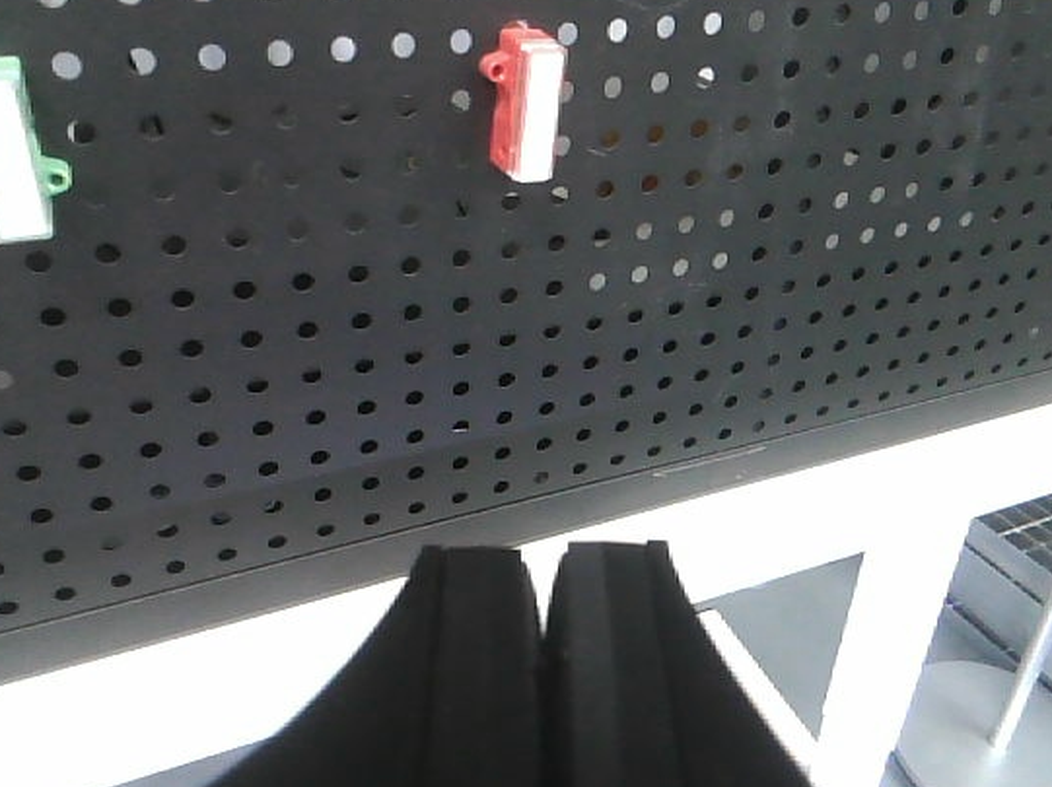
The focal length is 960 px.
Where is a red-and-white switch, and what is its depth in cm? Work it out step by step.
Pixel: (527, 65)
Endpoints: (510, 176), (527, 26)
Size in the image = √((527 - 510)² + (176 - 26)²) = 151 px
Physical size ≈ 4.0 cm
Depth = focal length · physical size / size in the image = 960 · 4.0 / 151 = 25.4 cm
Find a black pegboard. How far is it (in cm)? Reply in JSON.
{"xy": [868, 181], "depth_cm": 34.6}
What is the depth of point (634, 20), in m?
0.28
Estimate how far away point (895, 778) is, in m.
1.24
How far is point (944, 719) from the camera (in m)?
1.28
